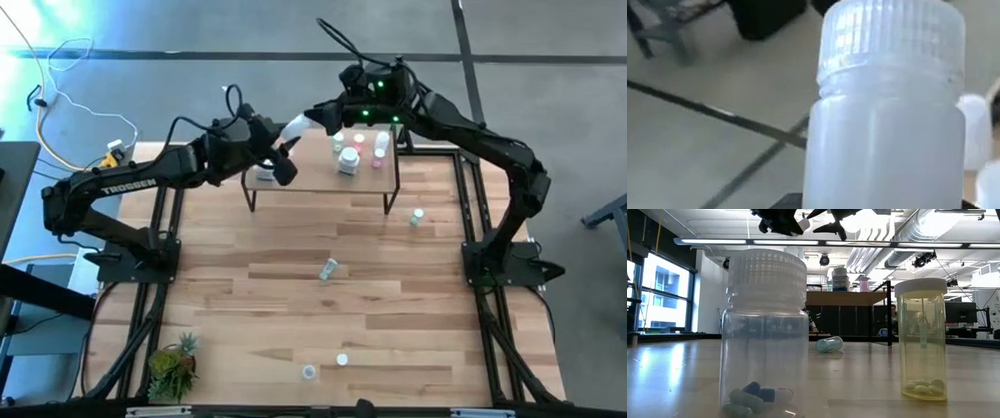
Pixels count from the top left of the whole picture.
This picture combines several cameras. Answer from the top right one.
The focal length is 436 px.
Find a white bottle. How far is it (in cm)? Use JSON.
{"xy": [885, 157], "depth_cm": 8.4}
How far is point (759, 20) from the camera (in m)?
3.23
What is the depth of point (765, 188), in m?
1.94
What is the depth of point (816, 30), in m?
3.23
